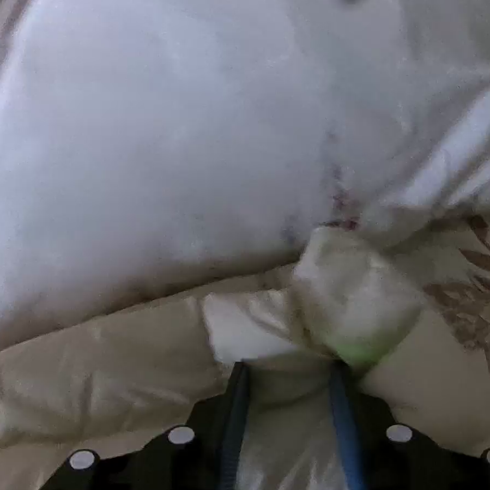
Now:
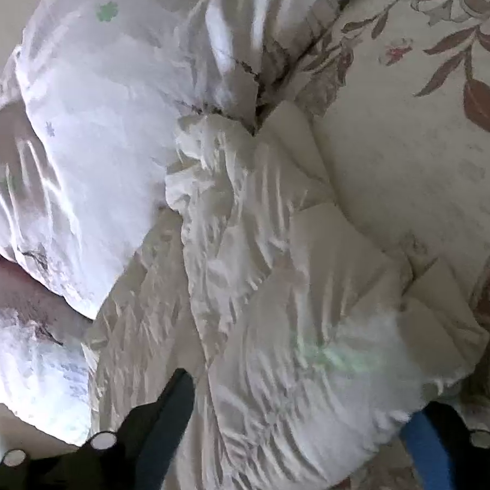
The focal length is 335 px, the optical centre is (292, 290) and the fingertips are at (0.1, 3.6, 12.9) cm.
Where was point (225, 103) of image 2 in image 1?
[373, 220]
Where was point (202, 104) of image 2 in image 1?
[354, 198]
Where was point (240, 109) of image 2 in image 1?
[375, 239]
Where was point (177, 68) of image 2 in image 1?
[393, 120]
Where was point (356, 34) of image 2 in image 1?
out of view
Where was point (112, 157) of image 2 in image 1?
[123, 139]
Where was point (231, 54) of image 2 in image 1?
[451, 174]
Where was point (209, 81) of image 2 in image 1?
[398, 176]
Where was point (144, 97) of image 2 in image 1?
[301, 102]
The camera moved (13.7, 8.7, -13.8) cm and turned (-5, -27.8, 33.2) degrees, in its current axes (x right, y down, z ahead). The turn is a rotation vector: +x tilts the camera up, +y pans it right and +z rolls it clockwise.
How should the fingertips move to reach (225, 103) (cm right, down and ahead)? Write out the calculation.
In image 1: (373, 220)
Lens distortion: significant, but it mostly cancels in the depth
Corrected for the turn = (373, 220) rotated by (5, 27.8, -33.2) degrees = (496, 72)
Parallax in x = 496 - 225 = 271 px
Pixels from centre = 496 - 292 = 204 px
Depth = (focal length * move right - pixels from centre * move ahead) / parallax = (335 * 13.7 - 204 * (-13.8)) / 271 = (4589.5 - (-2815.2)) / 271 = 7404.7 / 271 = 27.3 cm
Right of the camera ~ -6.2 cm
Down from the camera ~ -17.4 cm
Offset = (right, down, depth) - fingertips = (-6.2, -17.4, 27.3) - (0.1, 3.6, 12.9) = (-6.3, -21.0, 14.4) cm
Would the fingertips close on that exact spot? no
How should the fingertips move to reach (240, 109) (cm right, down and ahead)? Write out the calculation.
In image 1: (375, 239)
Lens distortion: significant, but it mostly cancels in the depth
Corrected for the turn = (375, 239) rotated by (5, 27.8, -33.2) degrees = (513, 89)
Parallax in x = 513 - 240 = 273 px
Pixels from centre = 513 - 292 = 221 px
Depth = (focal length * move right - pixels from centre * move ahead) / parallax = (335 * 13.7 - 221 * (-13.8)) / 273 = (4589.5 - (-3049.8)) / 273 = 7639.3 / 273 = 28.0 cm
Right of the camera ~ -4.9 cm
Down from the camera ~ -17.1 cm
Offset = (right, down, depth) - fingertips = (-4.9, -17.1, 28.0) - (0.1, 3.6, 12.9) = (-5.0, -20.7, 15.1) cm
Would the fingertips close on that exact spot? no
